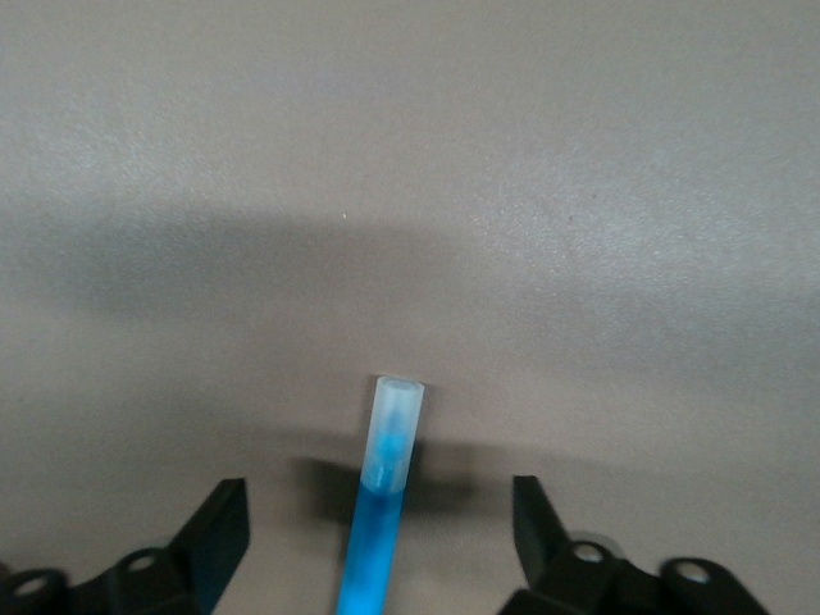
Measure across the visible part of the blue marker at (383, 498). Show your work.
Physical size ≈ 1.5 cm
Opposite edges: (357, 494), (402, 502)
Size in pixels = √((402 − 357)² + (502 − 494)²) = 46 px
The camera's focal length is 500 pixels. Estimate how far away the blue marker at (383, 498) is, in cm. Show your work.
Distance = focal length × physical size ÷ size in pixels = 500 × 1.5 ÷ 46 = 16.3 cm
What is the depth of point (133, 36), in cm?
15.1
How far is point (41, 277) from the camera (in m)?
0.160
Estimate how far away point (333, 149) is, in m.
0.155
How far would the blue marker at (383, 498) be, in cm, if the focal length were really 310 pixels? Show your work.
Distance = focal length × physical size ÷ size in pixels = 310 × 1.5 ÷ 46 = 10.1 cm
